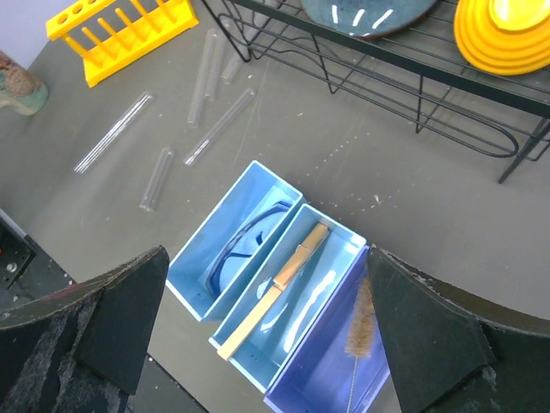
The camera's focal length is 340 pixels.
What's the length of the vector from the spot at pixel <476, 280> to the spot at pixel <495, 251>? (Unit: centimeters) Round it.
4

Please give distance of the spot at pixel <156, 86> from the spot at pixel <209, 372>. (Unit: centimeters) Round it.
46

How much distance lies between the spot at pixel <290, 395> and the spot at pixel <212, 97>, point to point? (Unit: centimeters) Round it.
42

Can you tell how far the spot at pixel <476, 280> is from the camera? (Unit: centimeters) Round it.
34

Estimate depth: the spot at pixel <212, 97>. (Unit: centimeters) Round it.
52

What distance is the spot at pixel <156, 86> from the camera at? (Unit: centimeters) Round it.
57

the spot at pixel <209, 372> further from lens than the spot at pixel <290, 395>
Yes.

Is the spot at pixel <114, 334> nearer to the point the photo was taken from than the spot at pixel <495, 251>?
Yes.

